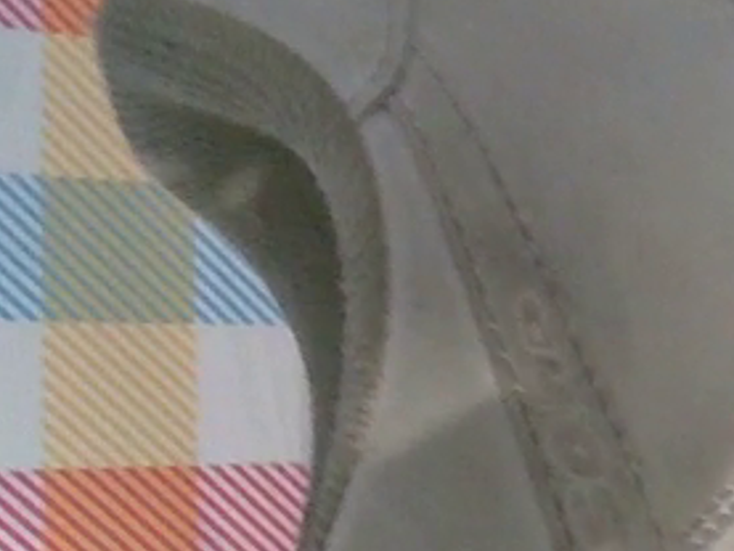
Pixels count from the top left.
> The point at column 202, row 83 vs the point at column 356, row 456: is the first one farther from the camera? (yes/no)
yes
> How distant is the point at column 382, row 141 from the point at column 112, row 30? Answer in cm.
roughly 4 centimeters
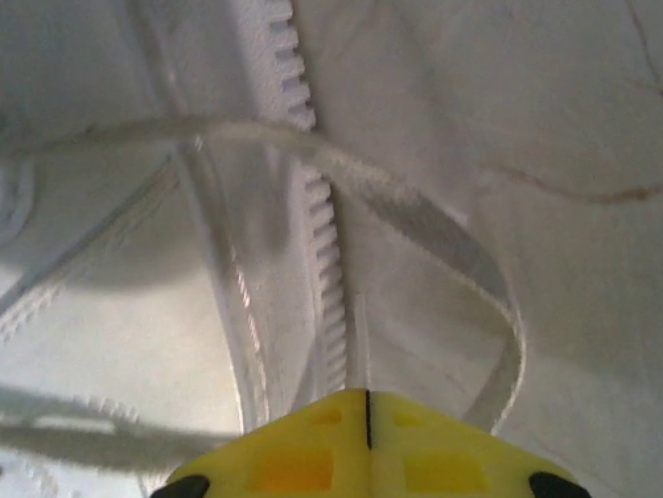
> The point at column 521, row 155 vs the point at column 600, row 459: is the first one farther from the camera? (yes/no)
no
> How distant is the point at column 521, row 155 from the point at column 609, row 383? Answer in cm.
roughly 5 centimeters
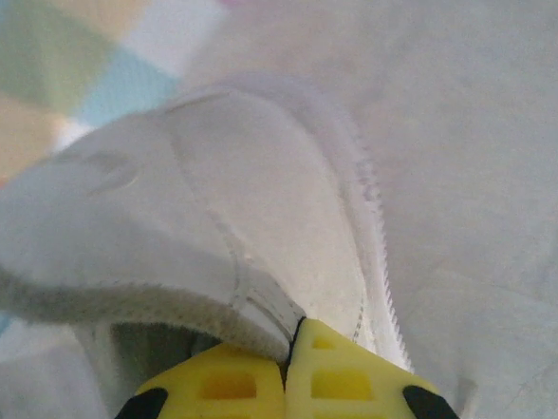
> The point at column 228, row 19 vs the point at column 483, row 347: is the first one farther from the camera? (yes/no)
yes
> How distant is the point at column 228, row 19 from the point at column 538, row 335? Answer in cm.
roughly 38 centimeters
